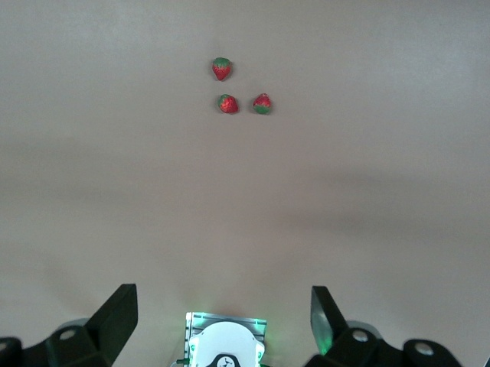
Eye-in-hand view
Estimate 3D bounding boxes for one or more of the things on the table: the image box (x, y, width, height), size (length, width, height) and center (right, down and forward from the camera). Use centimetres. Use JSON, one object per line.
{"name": "red strawberry", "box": [212, 57, 19, 24], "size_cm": [3.5, 3.0, 2.2], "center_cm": [-4.0, -20.5, 53.0]}
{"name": "red strawberry", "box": [253, 93, 18, 22], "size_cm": [3.5, 3.0, 2.3], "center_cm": [3.2, -14.7, 54.7]}
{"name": "red strawberry", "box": [217, 94, 22, 20], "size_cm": [3.9, 2.9, 2.1], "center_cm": [-3.0, -14.6, 54.9]}

